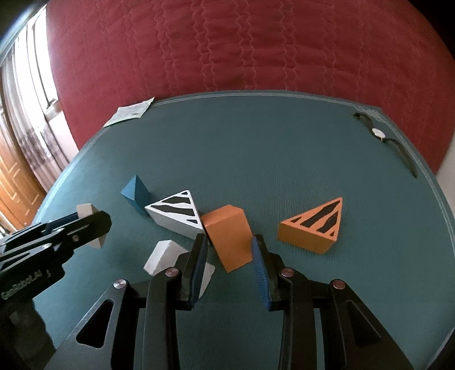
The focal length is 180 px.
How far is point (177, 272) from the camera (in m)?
0.077
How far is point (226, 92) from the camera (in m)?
0.368
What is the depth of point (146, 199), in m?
0.171
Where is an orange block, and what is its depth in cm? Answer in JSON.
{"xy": [226, 225], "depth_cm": 12.1}
